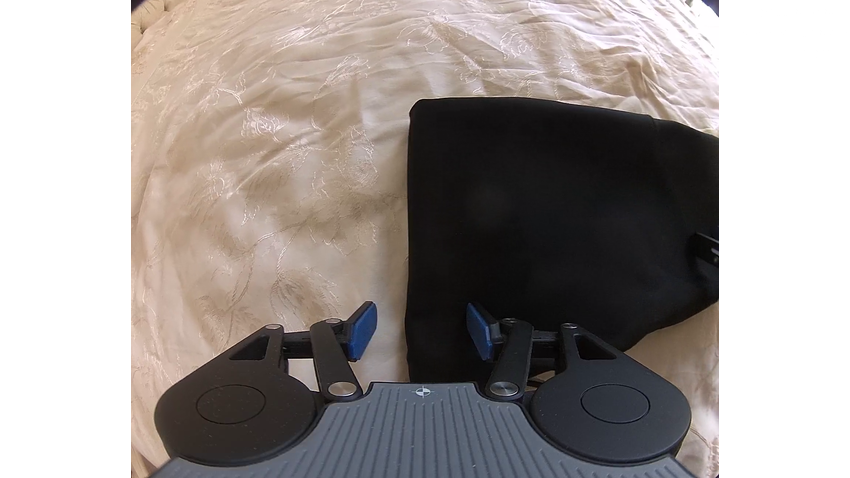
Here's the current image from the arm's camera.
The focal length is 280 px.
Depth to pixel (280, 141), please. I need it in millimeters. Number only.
204
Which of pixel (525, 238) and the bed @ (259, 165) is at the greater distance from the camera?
bed @ (259, 165)
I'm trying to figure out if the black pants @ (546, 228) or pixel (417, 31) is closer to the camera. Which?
black pants @ (546, 228)
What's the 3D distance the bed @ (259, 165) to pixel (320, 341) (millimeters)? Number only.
190
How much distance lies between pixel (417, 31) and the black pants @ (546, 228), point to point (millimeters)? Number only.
230
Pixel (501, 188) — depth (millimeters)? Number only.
153
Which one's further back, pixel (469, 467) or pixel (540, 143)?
pixel (540, 143)
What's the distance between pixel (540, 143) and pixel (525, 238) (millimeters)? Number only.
61
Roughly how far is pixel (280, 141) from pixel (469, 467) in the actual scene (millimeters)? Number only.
251
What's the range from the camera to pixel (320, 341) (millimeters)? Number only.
84
